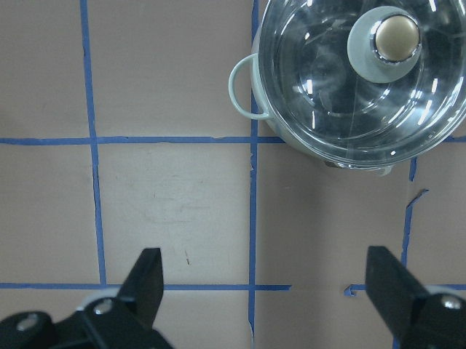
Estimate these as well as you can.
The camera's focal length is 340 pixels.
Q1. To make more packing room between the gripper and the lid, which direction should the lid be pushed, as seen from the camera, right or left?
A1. right

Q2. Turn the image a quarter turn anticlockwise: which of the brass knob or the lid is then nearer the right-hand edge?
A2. the lid

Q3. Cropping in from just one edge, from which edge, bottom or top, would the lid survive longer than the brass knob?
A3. top

